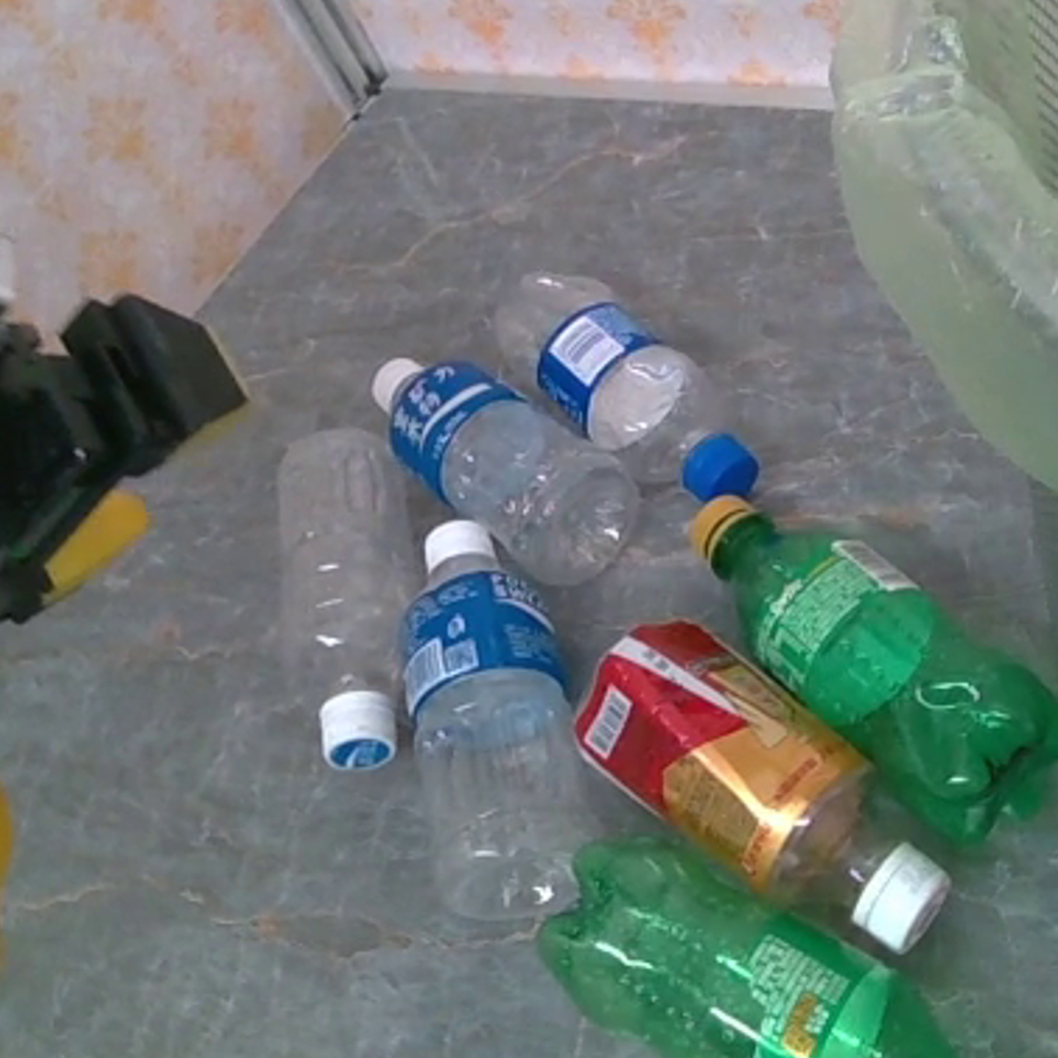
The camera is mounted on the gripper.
Q1. From the viewpoint of someone looking back toward the camera, is the green bottle at pixel (955, 723) right of the Pocari Sweat bottle at pixel (633, 393)?
A1. No.

Q2. Tapping the green bottle at pixel (955, 723) on its right side as the camera sees it: will that move the green bottle at pixel (955, 723) away from the Pocari Sweat bottle at pixel (633, 393)?
A2. No.

